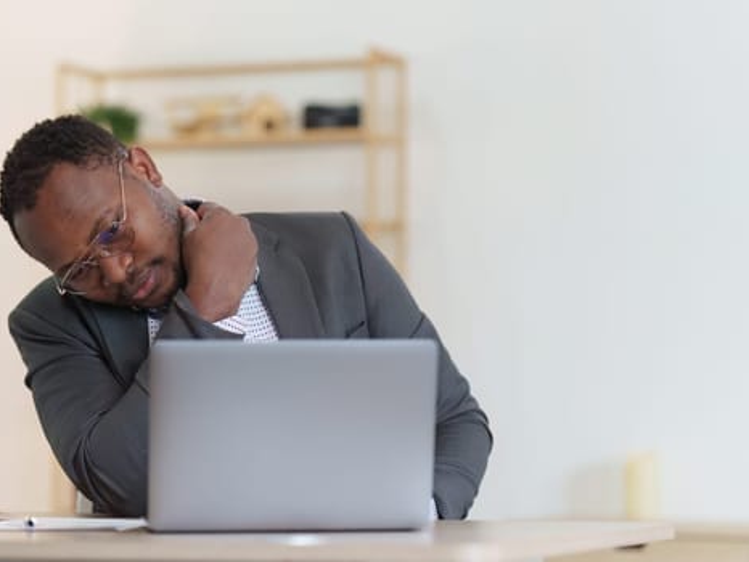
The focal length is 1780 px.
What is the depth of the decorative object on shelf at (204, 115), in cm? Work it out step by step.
Edges: (166, 115), (243, 107)
Physical size ≈ 23.3 cm
Size in pixels = sqrt((243 - 166)^2 + (115 - 107)^2) = 77 px
Distance from the camera = focal length * physical size / size in pixels = 1780 * 23.3 / 77 = 538.6 cm
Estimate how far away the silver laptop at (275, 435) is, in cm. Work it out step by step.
Edges: (149, 435), (434, 435)
Physical size ≈ 27.6 cm
Size in pixels = 434 - 149 = 285 px
Distance from the camera = focal length * physical size / size in pixels = 1780 * 27.6 / 285 = 172.4 cm
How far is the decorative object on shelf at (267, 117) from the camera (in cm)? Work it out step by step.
Edges: (241, 116), (288, 116)
Physical size ≈ 13.6 cm
Size in pixels = 288 - 241 = 47 px
Distance from the camera = focal length * physical size / size in pixels = 1780 * 13.6 / 47 = 515.1 cm
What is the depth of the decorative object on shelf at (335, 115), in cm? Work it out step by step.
Edges: (302, 115), (361, 115)
Physical size ≈ 17.2 cm
Size in pixels = 361 - 302 = 59 px
Distance from the camera = focal length * physical size / size in pixels = 1780 * 17.2 / 59 = 518.9 cm
